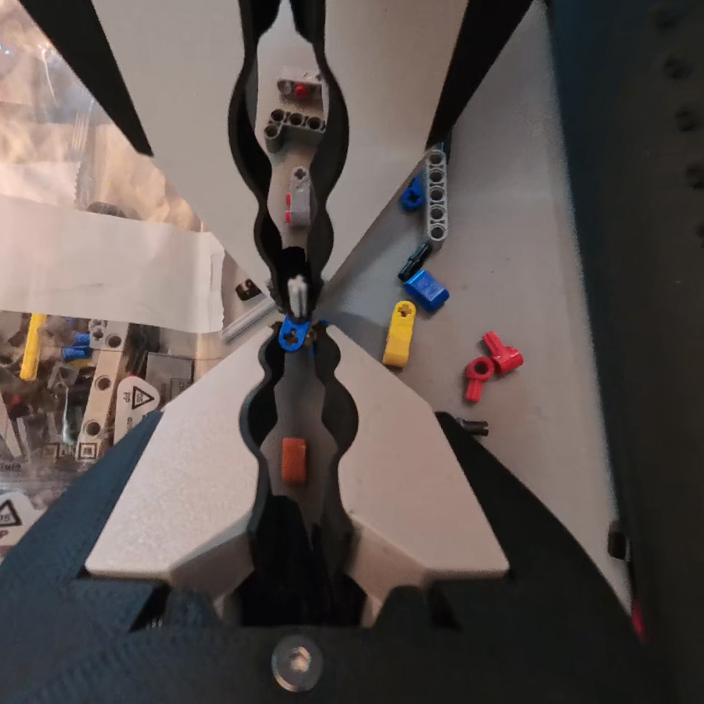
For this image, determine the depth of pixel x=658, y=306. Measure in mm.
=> 145 mm, roughly.
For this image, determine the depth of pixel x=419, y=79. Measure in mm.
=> 85 mm, roughly.
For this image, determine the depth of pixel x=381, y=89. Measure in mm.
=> 85 mm, roughly.
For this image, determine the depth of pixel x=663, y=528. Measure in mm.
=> 131 mm, roughly.
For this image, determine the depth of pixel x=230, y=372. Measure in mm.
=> 104 mm, roughly.
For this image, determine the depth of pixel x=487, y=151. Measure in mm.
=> 183 mm, roughly.
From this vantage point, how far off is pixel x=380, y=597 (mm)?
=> Somewhere near 72 mm.
